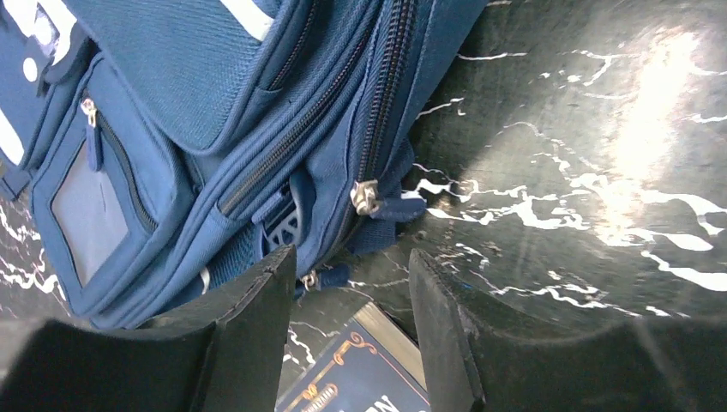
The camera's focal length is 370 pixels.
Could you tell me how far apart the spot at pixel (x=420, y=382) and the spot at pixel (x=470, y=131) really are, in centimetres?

14.4 centimeters

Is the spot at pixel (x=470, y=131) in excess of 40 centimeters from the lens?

no

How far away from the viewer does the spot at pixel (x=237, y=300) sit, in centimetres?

8.7 centimeters

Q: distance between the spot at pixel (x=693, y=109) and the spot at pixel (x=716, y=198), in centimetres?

4.3 centimeters

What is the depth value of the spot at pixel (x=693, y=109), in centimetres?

17.1 centimeters

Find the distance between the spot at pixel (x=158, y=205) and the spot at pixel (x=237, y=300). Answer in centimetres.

15.0 centimeters

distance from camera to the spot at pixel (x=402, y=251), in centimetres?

23.1 centimeters

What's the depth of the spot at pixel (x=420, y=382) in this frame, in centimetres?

20.6 centimeters

